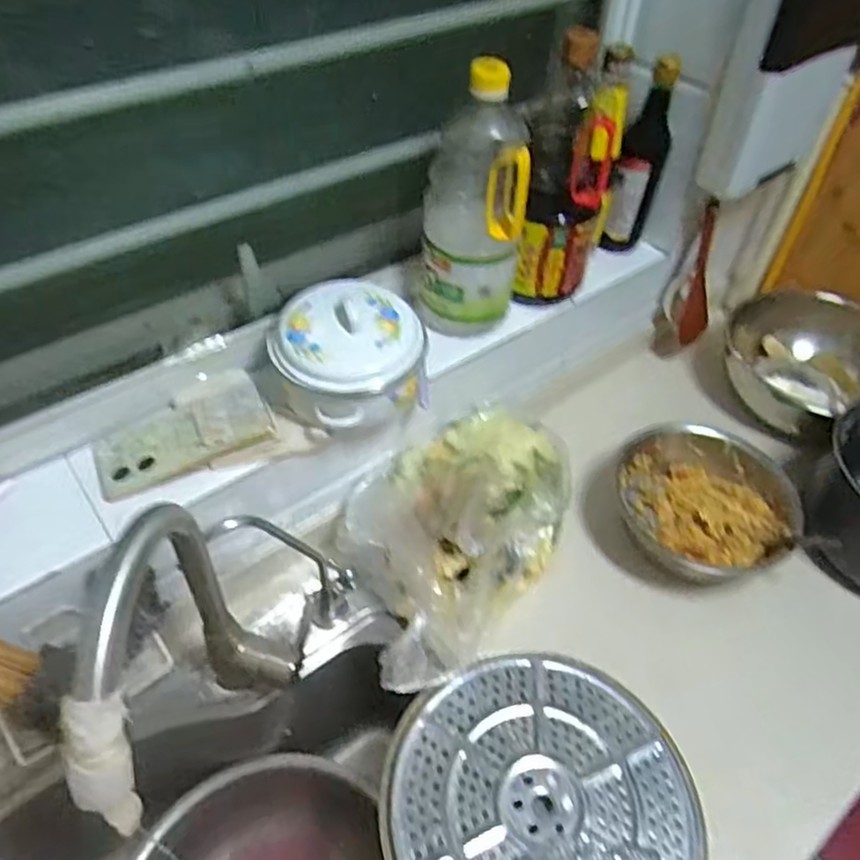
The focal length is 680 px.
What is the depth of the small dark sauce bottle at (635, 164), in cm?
92.1
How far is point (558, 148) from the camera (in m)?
0.757
